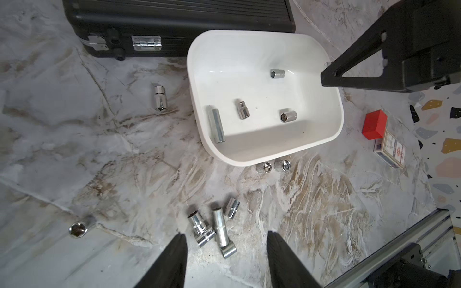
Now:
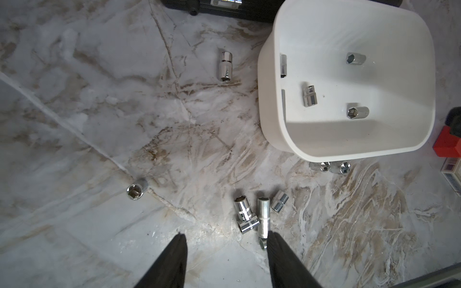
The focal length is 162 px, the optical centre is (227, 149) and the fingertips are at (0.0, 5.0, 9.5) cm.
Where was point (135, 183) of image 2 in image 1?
[78, 221]
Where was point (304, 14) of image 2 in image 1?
[216, 47]
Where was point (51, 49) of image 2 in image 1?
out of view
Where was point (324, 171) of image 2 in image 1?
[269, 172]
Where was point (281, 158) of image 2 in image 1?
[228, 168]
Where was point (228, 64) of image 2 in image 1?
[161, 96]
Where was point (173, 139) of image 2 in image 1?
[117, 171]
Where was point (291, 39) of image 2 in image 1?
[216, 66]
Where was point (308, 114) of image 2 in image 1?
[246, 125]
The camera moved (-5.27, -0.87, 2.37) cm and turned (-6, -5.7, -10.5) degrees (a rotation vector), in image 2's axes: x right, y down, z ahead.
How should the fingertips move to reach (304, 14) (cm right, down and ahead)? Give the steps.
In image 1: (216, 47)
Lens distortion: small
Corrected for the turn = (216, 47) rotated by (6, 5.7, 10.5) degrees = (254, 22)
Shift in x = 254 - 304 = -50 px
Pixels from centre = 254 - 227 = 27 px
Depth = (focal length * move right - pixels from centre * move ahead) / shift = (162 * (-5.27) - 27 * 2.37) / (-50) = (-853.74 - 63.99) / (-50) = -917.73 / (-50) = 18.4 cm
Right of the camera: about 8.7 cm
Down from the camera: about -14.5 cm
Offset = (right, down, depth) - fingertips = (8.7, -14.5, 18.4) - (0.0, 5.0, 9.5) = (8.7, -19.5, 8.9) cm
If I closed now, would that point be between the fingertips? no
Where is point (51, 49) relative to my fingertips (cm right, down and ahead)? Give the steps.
In image 1: out of view, so can't triangulate
Depth by eye: about 16.0 cm
Right of the camera: about -17.4 cm
Down from the camera: about -9.3 cm
Offset = (right, down, depth) - fingertips = (-17.4, -9.3, 16.0) - (0.0, 5.0, 9.5) = (-17.4, -14.3, 6.5) cm
If I closed now, would that point be between the fingertips? no
